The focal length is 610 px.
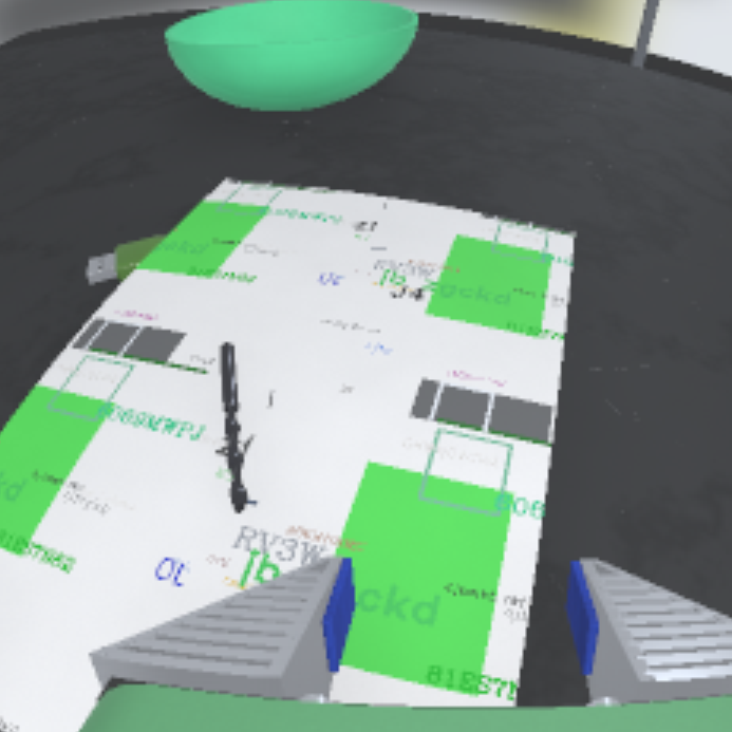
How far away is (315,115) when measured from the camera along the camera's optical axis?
0.353m

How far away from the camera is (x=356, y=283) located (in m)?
0.196

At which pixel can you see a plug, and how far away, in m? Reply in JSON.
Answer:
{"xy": [122, 261], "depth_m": 0.226}

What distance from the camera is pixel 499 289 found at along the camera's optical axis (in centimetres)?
19.4

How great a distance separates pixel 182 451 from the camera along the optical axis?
0.483ft

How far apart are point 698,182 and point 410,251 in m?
0.212

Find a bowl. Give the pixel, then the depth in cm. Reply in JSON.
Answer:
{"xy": [293, 64], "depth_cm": 30.1}

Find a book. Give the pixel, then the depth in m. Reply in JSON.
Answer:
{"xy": [334, 445], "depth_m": 0.148}

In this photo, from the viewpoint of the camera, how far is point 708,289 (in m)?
0.228

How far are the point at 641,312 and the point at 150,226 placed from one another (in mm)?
207

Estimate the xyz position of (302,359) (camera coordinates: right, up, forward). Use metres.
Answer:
(-0.018, 0.002, 0.170)

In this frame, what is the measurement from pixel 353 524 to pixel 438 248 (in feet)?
0.372

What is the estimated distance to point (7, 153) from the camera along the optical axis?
34.9 cm

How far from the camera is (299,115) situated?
35.3 cm

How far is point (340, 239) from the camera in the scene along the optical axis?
0.216 m

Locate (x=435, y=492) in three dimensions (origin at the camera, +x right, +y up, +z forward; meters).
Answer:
(0.016, -0.029, 0.137)
